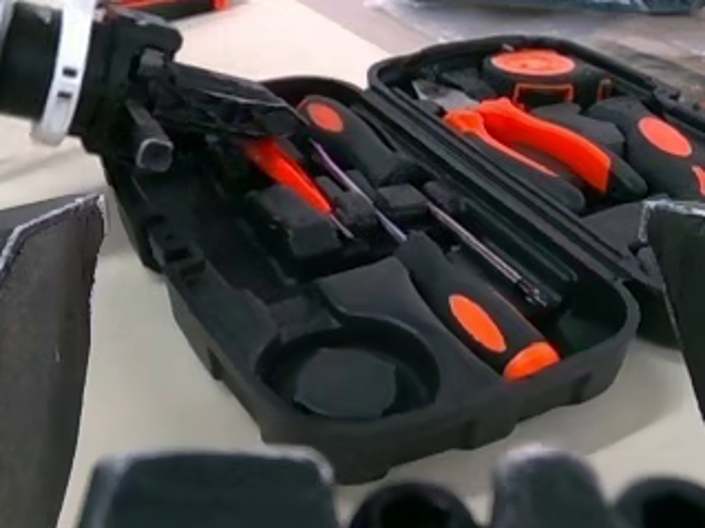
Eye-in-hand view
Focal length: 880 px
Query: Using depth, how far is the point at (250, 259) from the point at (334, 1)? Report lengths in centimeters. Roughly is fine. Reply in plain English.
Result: The direct distance between the point at (250, 259) and the point at (334, 1) works out to 38 centimeters.
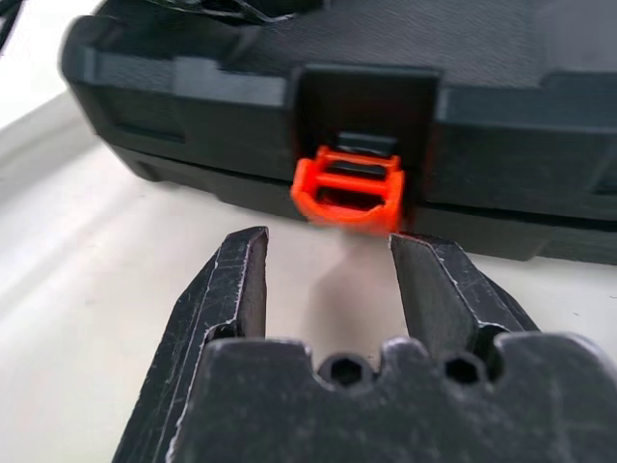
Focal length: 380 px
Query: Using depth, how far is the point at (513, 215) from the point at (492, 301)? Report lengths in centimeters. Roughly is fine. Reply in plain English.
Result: The direct distance between the point at (513, 215) and the point at (492, 301) works out to 4 centimeters.
